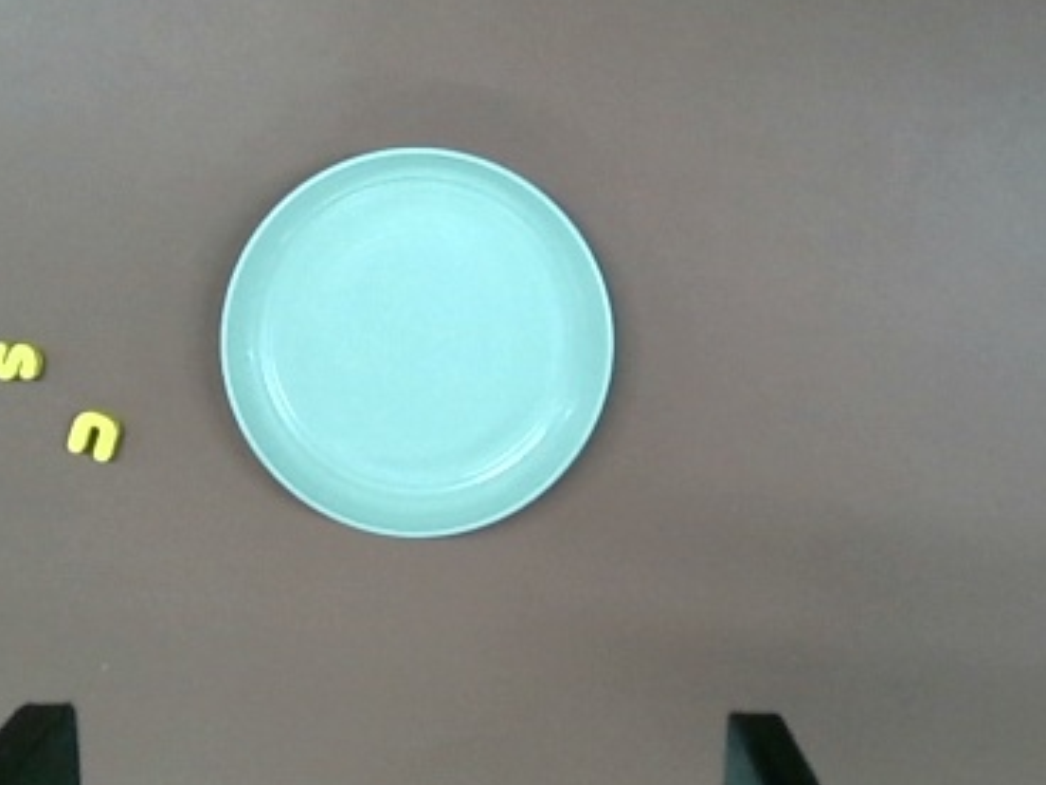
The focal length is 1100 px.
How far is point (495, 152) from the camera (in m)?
0.572
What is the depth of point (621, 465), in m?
0.593
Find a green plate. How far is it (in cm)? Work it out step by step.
Pixel: (419, 345)
Edges: (220, 342), (615, 342)
Size in pixels = 615 − 220 = 395 px
True size ≈ 20.0 cm
Distance = focal length × true size / size in pixels = 1100 × 20.0 / 395 = 55.7 cm
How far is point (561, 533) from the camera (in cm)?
59.6
